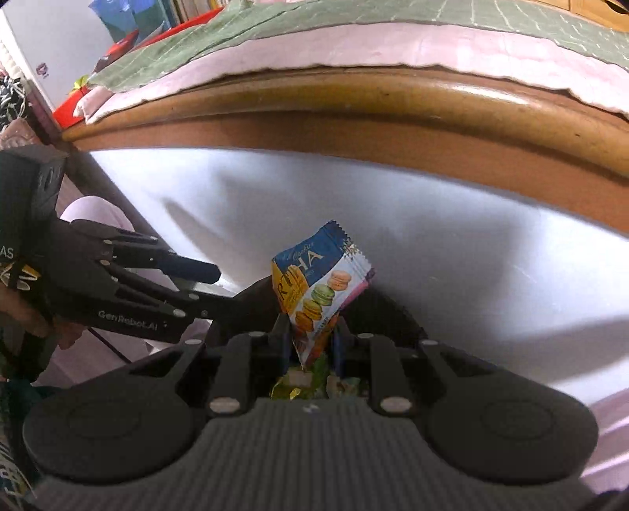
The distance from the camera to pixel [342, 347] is 9.4cm.
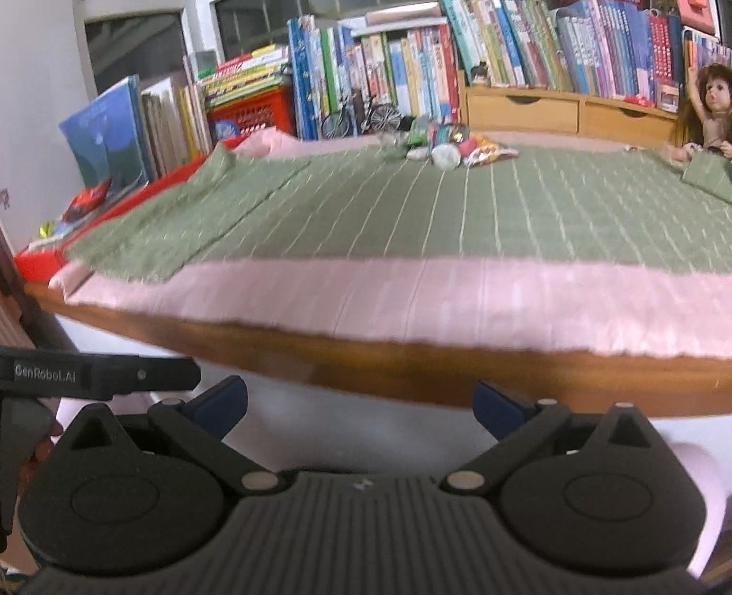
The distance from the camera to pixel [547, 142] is 50.7cm.
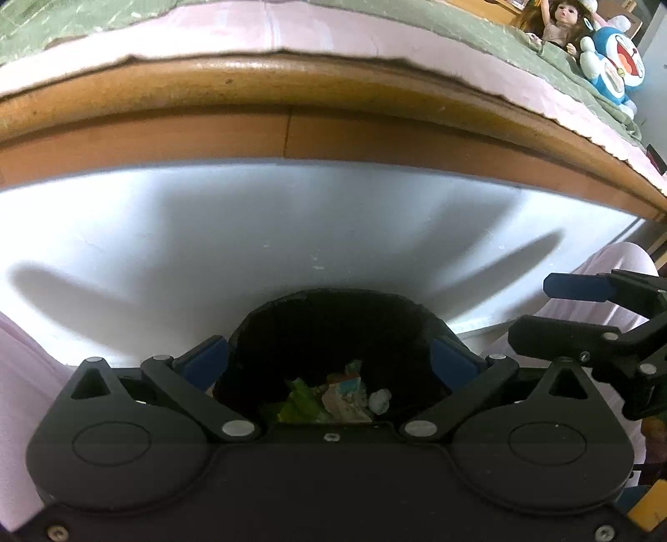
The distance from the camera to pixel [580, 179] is 23.0cm.
